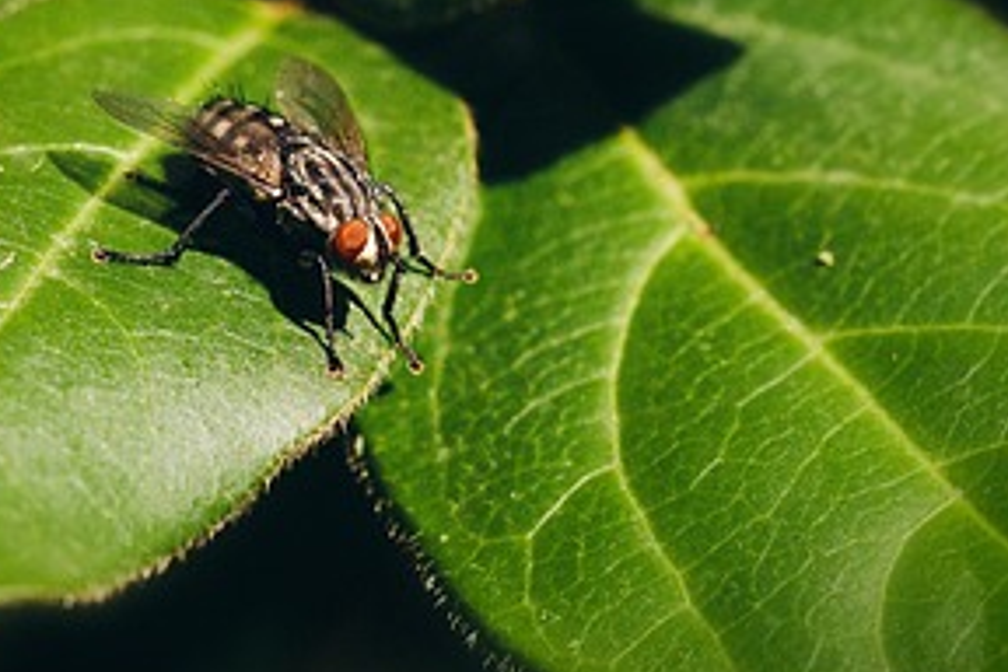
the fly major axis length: 14 mm
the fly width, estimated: 8 mm
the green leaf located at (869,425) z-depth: 68 mm
